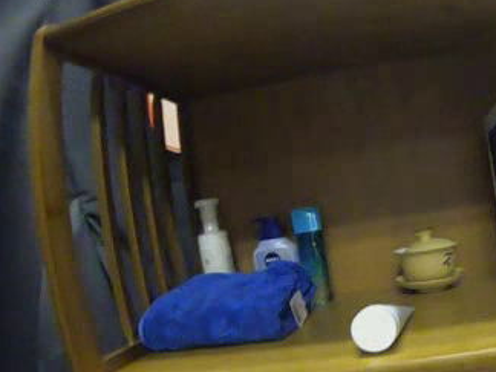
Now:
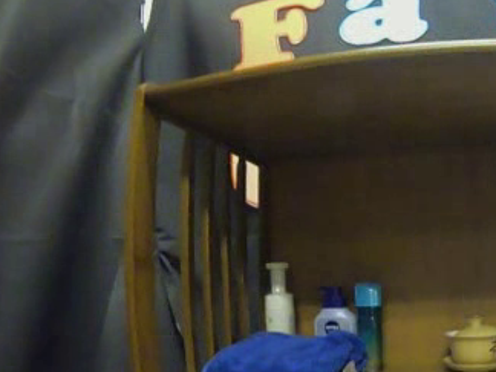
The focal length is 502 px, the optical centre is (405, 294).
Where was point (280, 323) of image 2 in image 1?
[217, 263]
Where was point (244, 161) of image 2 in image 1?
[159, 99]
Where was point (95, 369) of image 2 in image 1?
[38, 349]
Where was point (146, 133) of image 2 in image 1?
[49, 77]
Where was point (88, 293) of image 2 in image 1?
[18, 269]
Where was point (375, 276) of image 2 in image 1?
[312, 200]
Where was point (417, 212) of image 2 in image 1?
[347, 132]
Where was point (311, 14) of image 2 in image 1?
out of view
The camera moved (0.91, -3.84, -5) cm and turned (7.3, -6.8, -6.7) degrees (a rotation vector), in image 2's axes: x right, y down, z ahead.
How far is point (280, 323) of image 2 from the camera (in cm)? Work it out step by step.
Match in image 1: (217, 263)
Lens distortion: too large to triangulate
Estimated depth ≈ 80.7 cm
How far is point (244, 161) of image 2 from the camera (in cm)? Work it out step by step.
Match in image 1: (159, 99)
Lens distortion: too large to triangulate
Estimated depth ≈ 77.2 cm
